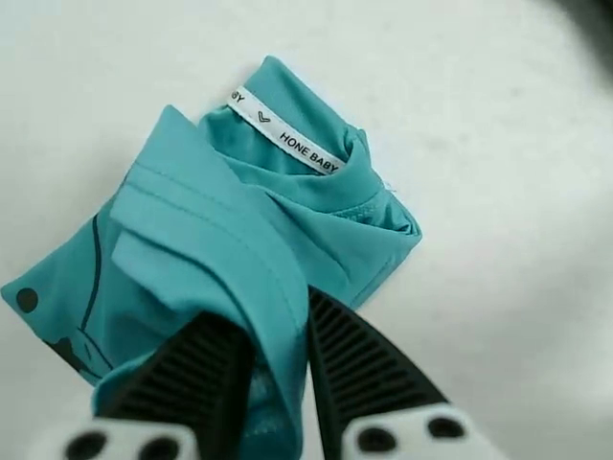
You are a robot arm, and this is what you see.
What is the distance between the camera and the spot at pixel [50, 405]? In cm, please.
around 22.8 cm
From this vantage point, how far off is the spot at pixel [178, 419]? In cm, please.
around 8.3 cm
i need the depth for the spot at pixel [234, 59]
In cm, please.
around 20.4 cm
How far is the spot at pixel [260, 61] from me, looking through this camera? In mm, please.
around 204 mm
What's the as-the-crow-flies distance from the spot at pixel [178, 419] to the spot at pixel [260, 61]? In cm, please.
around 16.7 cm
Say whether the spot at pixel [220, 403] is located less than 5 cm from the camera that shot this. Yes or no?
no
